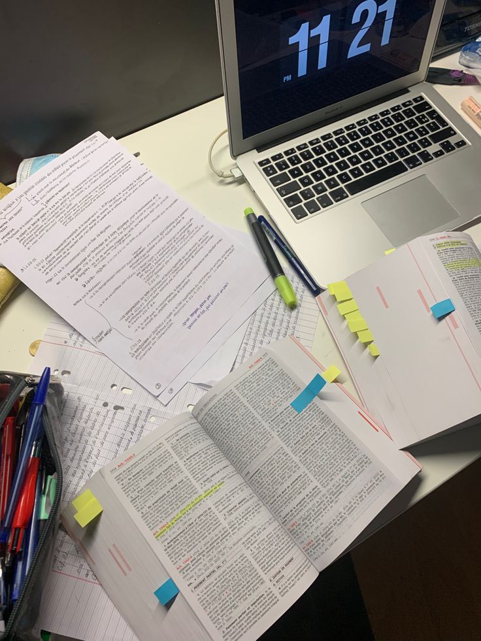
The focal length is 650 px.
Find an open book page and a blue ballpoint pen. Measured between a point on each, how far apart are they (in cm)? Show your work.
Open book page: at (304, 450), depth ≈ 65.3 cm
Blue ballpoint pen: at (291, 258), depth ≈ 76.7 cm
Difference in the image plane ≈ 20.6 cm
Depth difference = 76.7 − 65.3 = 11.4 cm
Total distance = √(difference in the image plane² + depth difference²) = √(20.6² + 11.4²) = 23.5 cm
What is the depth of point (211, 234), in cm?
78.2
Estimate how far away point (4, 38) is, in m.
0.688
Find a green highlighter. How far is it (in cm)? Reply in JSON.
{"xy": [271, 261], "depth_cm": 76.1}
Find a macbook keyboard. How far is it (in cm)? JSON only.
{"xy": [358, 155], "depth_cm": 81.4}
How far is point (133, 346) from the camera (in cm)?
71.8
